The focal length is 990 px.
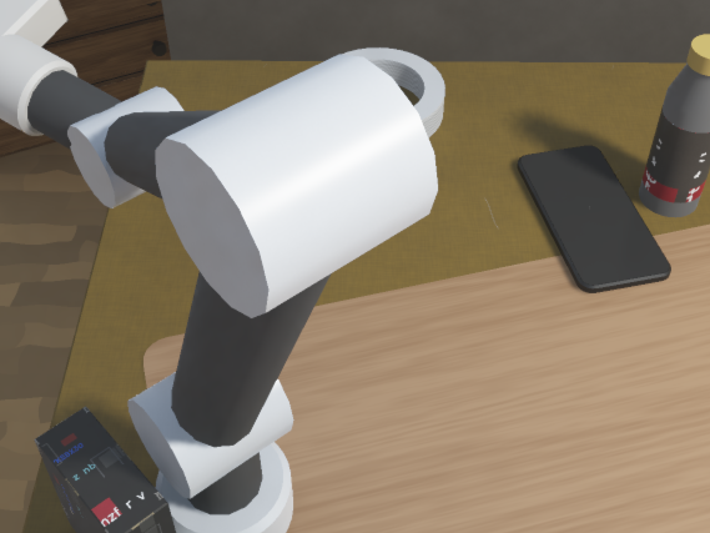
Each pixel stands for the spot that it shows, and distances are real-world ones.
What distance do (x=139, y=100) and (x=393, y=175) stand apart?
0.377m

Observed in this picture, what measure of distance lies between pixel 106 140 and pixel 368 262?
0.695ft

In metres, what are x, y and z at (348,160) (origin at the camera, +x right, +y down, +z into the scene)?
(-0.002, -0.029, 0.270)

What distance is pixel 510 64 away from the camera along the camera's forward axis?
0.867 m

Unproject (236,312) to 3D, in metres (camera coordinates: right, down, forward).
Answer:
(-0.040, 0.015, 0.332)

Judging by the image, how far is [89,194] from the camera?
176.2cm

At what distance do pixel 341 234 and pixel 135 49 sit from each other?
1.607 m

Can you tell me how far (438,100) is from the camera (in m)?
0.794

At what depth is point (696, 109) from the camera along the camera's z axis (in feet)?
2.182

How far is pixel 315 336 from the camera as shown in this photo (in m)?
0.661

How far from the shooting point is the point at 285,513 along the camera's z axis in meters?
0.548

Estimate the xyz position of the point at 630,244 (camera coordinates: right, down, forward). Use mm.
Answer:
(197, -16, 706)

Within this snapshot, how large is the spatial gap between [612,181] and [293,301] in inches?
19.15

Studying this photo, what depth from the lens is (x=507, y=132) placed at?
2.637 ft

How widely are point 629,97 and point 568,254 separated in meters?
0.207

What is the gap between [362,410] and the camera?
24.47 inches

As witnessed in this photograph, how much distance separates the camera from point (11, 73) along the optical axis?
24.67 inches
